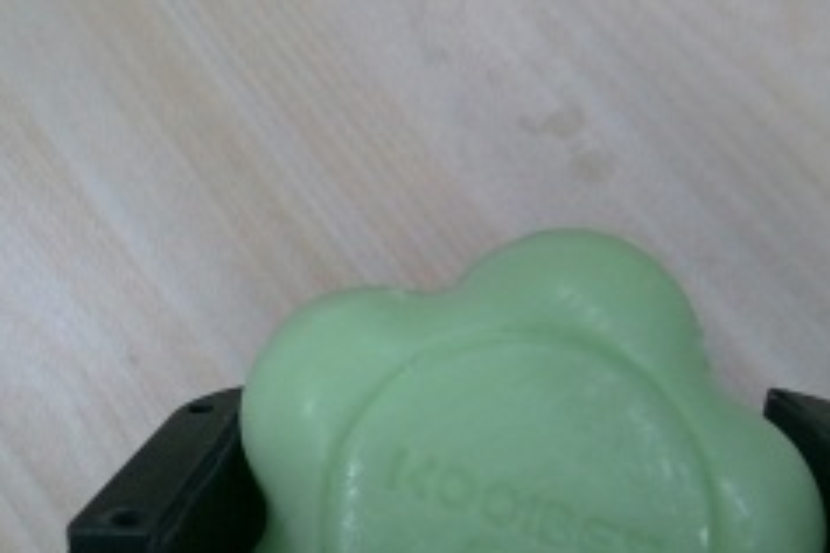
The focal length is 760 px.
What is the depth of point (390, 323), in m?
0.075
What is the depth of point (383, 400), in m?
0.071
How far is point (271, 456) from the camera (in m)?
0.075
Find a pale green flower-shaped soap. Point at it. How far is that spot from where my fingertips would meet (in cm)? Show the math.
Where the fingertips would meet: at (496, 421), depth ≈ 11.2 cm
Pale green flower-shaped soap: at (544, 544), depth ≈ 6.8 cm
Ahead = object depth − fingertip depth = 6.8 − 11.2 = -4.4 cm
Right of the fingertips ≈ 0.1 cm
Down from the fingertips ≈ 0.8 cm
Total distance = √(ahead² + right² + down²) = √((-4.4)² + 0.1² + 0.8²) = 4.5 cm
